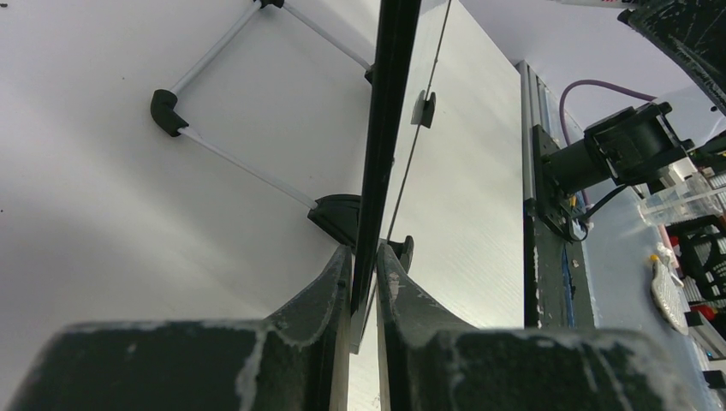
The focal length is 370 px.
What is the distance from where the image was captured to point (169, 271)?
0.164 meters

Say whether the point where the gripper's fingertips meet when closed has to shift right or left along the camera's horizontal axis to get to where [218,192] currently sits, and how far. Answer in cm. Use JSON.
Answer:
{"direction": "left", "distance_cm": 7.7}

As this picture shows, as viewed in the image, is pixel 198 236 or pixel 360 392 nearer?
pixel 360 392

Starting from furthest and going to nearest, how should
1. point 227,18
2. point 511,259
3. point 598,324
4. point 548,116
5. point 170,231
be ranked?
point 548,116 > point 598,324 > point 511,259 > point 227,18 > point 170,231

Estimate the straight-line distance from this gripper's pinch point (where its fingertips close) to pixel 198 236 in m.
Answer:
0.086

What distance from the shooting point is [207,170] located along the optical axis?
0.196 metres

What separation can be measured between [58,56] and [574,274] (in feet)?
1.649

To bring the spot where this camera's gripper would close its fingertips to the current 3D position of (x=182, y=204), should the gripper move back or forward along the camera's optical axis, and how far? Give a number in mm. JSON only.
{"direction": "forward", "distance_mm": 31}

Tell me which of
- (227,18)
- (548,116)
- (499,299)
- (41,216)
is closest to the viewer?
(41,216)

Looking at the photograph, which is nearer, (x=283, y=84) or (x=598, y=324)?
(x=283, y=84)

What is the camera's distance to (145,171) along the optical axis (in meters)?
0.175

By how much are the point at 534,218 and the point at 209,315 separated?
37.9cm

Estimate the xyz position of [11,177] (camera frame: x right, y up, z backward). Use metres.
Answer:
(-0.139, 0.011, -0.142)

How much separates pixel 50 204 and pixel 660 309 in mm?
782

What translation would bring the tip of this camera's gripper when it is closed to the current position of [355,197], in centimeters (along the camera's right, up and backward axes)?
(-0.6, 2.4, -8.1)

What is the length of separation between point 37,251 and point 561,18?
772 millimetres

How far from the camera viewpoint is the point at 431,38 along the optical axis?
459 mm

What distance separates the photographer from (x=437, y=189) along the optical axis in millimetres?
331

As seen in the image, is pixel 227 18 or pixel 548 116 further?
pixel 548 116

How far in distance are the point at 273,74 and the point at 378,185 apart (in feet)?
0.686

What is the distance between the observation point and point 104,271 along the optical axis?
0.488 feet

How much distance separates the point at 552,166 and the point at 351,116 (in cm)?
33.7

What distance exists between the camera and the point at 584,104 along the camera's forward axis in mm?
751

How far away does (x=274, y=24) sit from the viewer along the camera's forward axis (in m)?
0.279

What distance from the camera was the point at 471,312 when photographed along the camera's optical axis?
0.293 meters

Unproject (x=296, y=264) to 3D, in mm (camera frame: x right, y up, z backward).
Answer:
(-41, -32, -208)

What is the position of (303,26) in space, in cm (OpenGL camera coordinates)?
(-5.4, 14.7, -30.1)
